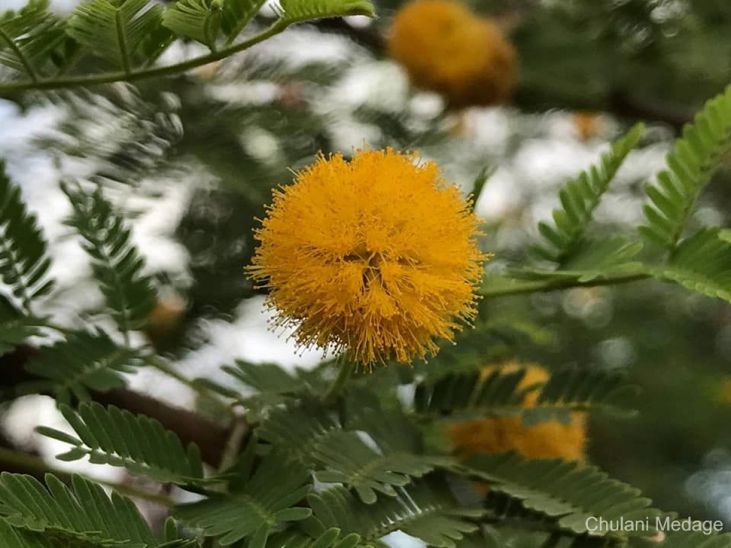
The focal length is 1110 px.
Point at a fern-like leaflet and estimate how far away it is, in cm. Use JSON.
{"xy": [512, 397], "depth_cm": 7.1}
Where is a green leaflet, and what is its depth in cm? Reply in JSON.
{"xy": [113, 258], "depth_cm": 6.8}
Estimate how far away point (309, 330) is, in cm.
5.8
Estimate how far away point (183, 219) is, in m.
0.09
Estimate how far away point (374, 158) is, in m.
0.06
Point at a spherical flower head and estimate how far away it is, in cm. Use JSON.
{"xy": [369, 258], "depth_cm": 5.8}
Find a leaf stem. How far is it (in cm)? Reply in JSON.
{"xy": [558, 285], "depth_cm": 6.3}
